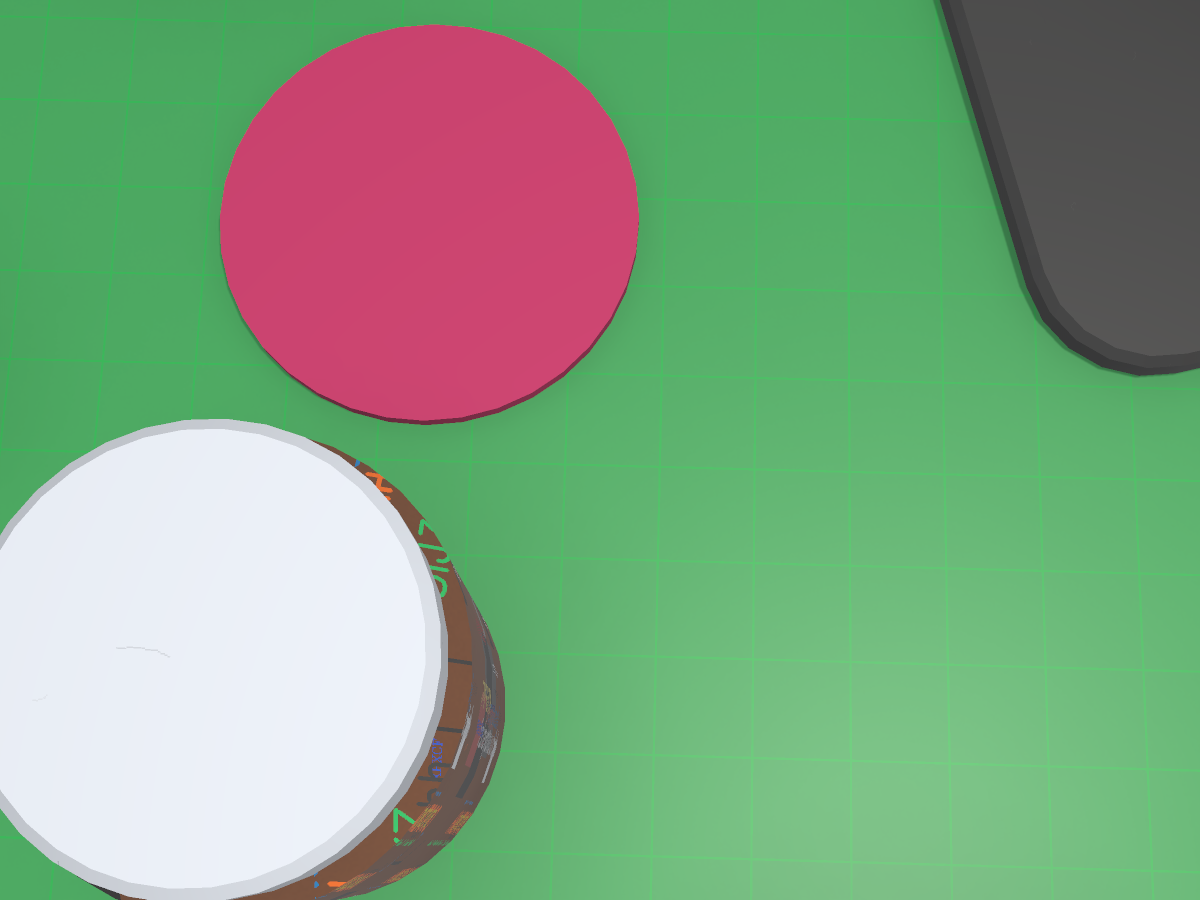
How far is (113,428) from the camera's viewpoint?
36.1cm

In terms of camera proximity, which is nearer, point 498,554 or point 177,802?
point 177,802

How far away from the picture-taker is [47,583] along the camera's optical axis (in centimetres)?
24.3

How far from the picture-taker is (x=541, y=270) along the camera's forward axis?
1.195 ft

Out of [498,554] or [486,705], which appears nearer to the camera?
[486,705]

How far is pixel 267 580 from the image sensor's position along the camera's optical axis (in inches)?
9.57

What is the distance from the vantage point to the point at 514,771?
34.4 centimetres

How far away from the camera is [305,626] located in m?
0.242

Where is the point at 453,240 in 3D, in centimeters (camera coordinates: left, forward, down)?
(3.1, 36.6, -4.5)

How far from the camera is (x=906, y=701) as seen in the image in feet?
1.139

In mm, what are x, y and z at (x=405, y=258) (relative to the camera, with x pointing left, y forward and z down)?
(42, 365, -41)

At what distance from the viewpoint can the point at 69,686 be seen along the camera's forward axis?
240 mm

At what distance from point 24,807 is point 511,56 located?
0.204 m

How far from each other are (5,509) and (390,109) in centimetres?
11.8

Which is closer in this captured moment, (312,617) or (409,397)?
(312,617)

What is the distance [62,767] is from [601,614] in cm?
13.7

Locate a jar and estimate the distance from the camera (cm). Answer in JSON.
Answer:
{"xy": [237, 671], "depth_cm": 24.0}

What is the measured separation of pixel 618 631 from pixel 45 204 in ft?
0.513
